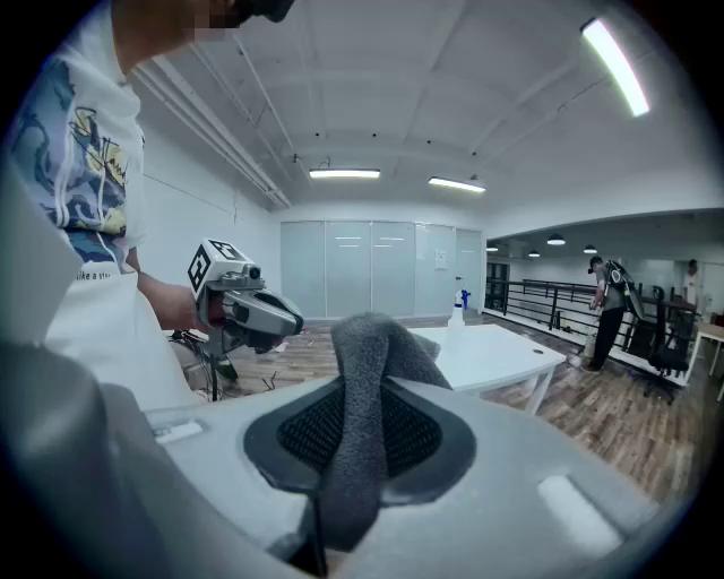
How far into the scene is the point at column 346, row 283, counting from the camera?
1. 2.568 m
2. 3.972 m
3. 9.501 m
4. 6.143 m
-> 2.
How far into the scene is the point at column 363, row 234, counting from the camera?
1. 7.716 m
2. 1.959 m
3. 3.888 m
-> 3.
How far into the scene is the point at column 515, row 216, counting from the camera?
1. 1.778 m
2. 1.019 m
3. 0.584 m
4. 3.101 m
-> 4.
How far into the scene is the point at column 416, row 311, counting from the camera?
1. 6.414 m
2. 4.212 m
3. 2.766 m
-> 2.
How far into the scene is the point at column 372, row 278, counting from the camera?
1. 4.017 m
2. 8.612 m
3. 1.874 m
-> 1.
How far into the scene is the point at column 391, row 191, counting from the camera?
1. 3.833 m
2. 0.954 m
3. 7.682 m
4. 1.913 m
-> 1.
